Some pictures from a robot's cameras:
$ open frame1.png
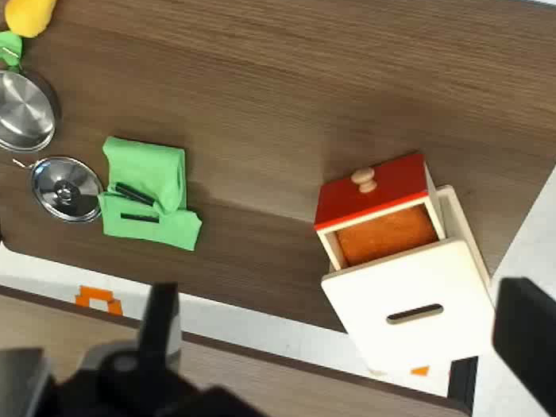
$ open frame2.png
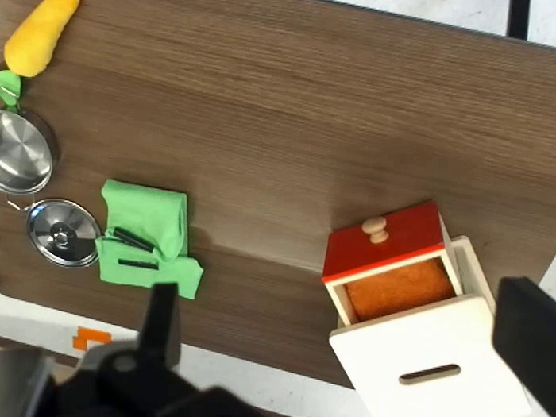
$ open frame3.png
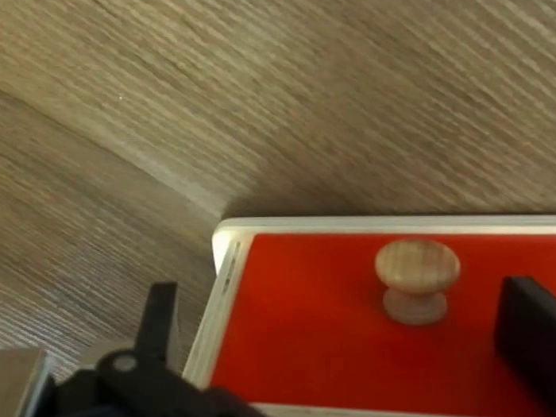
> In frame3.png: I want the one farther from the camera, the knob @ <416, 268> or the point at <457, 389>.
The knob @ <416, 268>
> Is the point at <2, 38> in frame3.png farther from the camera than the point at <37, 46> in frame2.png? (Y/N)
N
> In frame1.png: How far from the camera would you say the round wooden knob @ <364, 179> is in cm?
59.0 centimeters
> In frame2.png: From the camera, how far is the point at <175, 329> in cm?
13.6 centimeters
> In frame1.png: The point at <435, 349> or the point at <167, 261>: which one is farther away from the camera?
The point at <167, 261>
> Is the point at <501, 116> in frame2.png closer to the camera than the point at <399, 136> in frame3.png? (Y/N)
N
